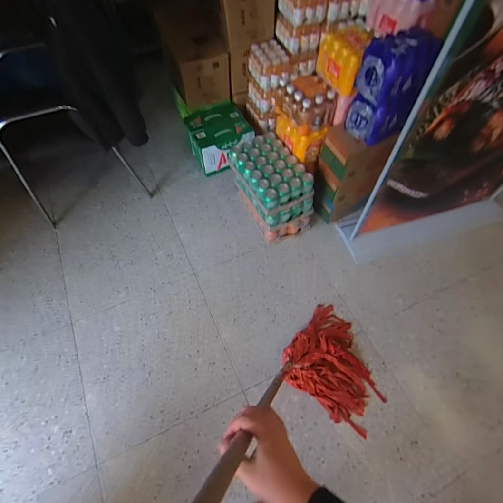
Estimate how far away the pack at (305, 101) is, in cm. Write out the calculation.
Edge pixels: (273, 99), (336, 99)
Physical span ≈ 30.2 cm
Apparent span = 336 − 273 = 63 px
Focal length ≈ 310 px
Distance = focal length × physical span / apparent span = 310 × 30.2 / 63 = 148.6 cm
